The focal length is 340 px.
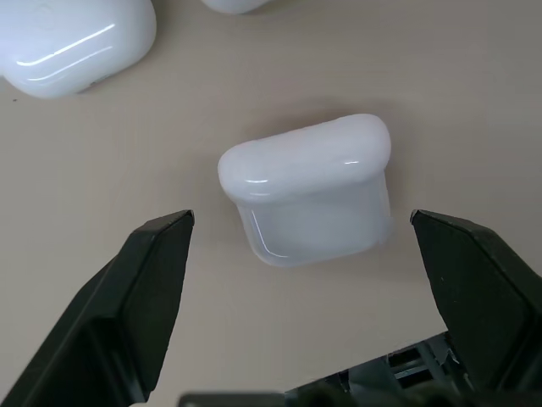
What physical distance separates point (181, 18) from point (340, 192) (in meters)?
0.07

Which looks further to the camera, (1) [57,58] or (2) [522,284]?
(1) [57,58]

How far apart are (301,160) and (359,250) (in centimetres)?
4.0

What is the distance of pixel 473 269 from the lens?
0.07 m

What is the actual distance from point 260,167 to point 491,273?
0.193 ft

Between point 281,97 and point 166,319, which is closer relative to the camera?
point 166,319

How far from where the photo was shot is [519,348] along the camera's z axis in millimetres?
61

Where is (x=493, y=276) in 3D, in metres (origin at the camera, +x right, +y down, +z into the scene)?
(0.045, 0.014, 0.067)

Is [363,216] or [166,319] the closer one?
[166,319]

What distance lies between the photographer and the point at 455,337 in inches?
3.07

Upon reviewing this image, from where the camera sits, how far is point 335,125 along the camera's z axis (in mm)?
94

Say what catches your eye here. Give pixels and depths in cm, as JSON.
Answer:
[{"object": "white case", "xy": [309, 188], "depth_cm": 9.6}]

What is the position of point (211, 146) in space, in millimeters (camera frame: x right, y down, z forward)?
(-20, -20, 114)

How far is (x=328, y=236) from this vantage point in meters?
0.11

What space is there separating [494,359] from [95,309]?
0.253ft

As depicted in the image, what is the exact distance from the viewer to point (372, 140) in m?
0.09

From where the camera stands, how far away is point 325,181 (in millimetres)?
97

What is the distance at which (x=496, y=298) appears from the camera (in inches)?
2.60
